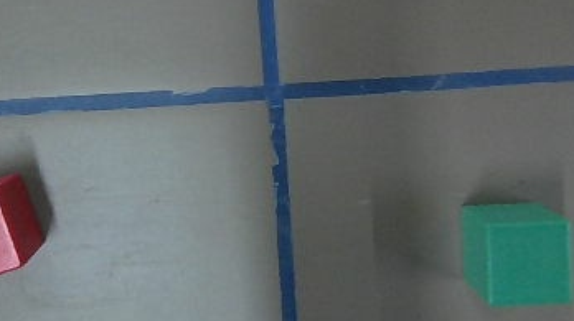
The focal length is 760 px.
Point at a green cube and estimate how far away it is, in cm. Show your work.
Position in the image: (517, 242)
Opposite edges: (463, 257), (572, 252)
Apparent span = √((572 - 463)² + (257 - 252)²) = 109 px
Actual span ≈ 6.3 cm
Distance from the camera = focal length · actual span / apparent span = 760 · 6.3 / 109 = 43.9 cm
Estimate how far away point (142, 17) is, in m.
0.473
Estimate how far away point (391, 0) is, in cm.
47.4
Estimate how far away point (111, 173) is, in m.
0.482
